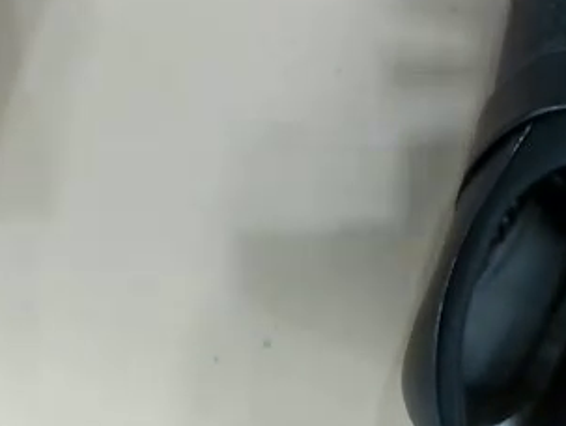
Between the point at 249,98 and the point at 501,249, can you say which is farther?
the point at 249,98

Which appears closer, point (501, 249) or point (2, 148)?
point (501, 249)

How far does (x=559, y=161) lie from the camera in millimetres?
168

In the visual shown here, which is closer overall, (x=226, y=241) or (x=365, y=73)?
(x=365, y=73)

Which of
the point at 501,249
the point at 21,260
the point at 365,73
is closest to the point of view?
the point at 501,249

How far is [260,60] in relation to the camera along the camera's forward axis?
0.905 feet

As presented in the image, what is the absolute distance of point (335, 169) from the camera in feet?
0.913

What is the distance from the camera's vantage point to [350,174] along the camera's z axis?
278 millimetres

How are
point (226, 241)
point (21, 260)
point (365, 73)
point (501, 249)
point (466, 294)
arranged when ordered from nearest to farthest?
1. point (466, 294)
2. point (501, 249)
3. point (365, 73)
4. point (226, 241)
5. point (21, 260)

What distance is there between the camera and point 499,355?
24.6cm

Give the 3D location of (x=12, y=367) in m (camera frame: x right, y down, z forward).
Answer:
(-0.142, 0.078, 0.329)

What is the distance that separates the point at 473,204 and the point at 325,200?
3.93 inches

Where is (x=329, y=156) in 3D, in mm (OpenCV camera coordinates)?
(19, -24, 278)

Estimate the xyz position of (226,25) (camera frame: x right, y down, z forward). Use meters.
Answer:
(-0.022, -0.079, 0.276)

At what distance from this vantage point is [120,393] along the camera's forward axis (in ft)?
1.048

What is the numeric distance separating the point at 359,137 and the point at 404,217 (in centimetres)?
3.7

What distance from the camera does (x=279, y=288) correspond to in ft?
0.961

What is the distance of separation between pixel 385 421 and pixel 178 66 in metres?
0.181

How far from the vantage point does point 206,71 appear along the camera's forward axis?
281 millimetres

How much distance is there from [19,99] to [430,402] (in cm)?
22.6

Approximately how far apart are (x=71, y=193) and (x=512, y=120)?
20.2 cm

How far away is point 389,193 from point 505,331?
0.073 m

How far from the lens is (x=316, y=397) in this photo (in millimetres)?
299
